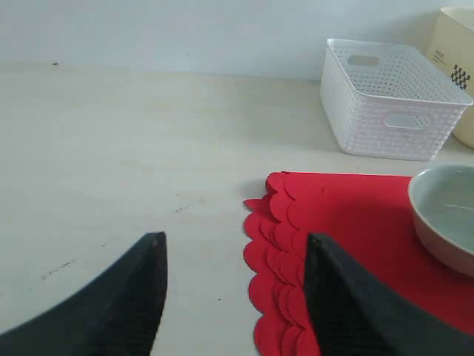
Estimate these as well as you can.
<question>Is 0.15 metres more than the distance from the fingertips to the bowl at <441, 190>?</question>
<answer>No</answer>
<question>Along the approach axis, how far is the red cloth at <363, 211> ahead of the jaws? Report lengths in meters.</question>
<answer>0.244</answer>
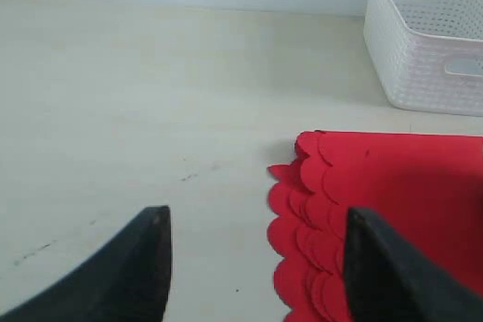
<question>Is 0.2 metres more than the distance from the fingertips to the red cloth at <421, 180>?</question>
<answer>No</answer>
